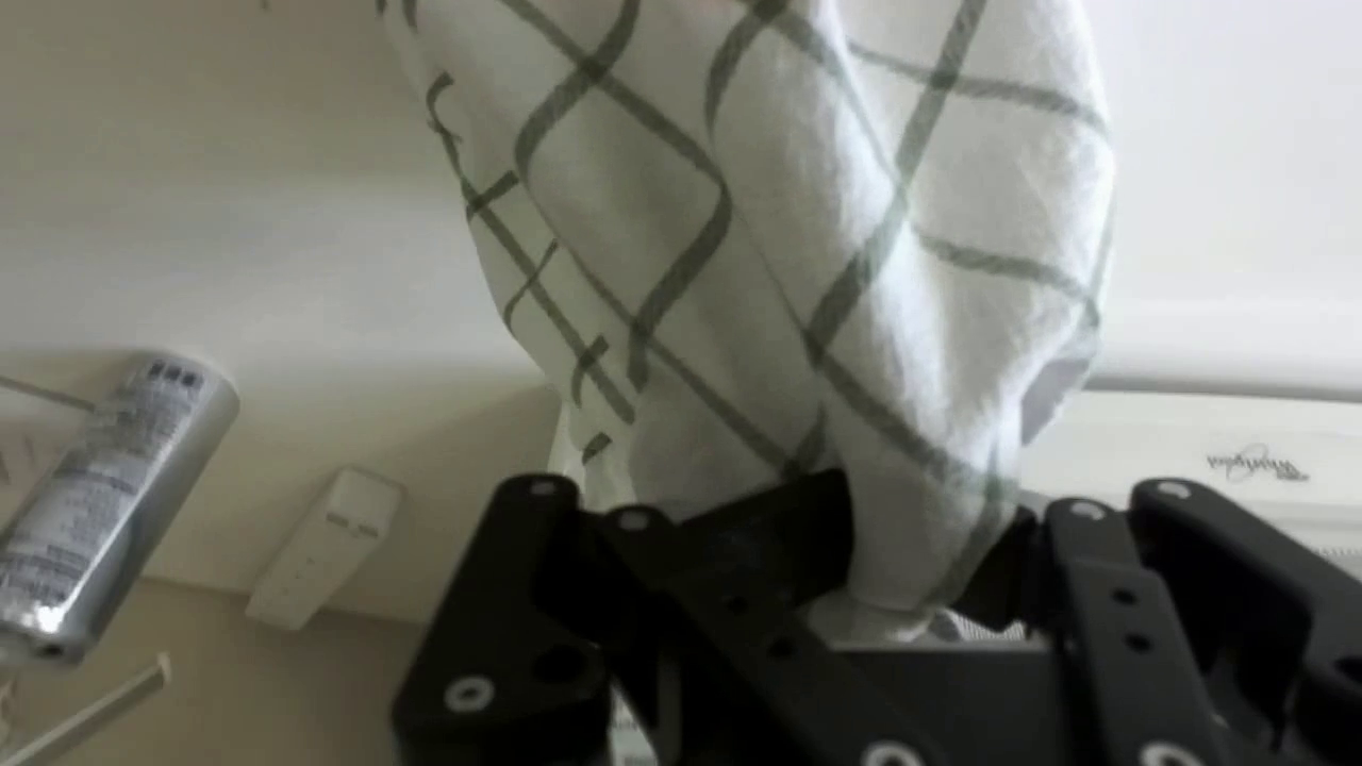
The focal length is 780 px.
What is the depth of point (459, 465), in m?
0.47
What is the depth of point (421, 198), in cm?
33.3
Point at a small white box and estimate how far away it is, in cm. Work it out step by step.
Pixel: (325, 548)
Edges: (294, 529), (355, 573)
Apparent size = sqrt((355 - 294)**2 + (573 - 529)**2) = 75 px
Physical size ~ 4.9 cm
Depth = focal length * physical size / apparent size = 780 * 4.9 / 75 = 51.0 cm
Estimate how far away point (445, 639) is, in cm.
9.2
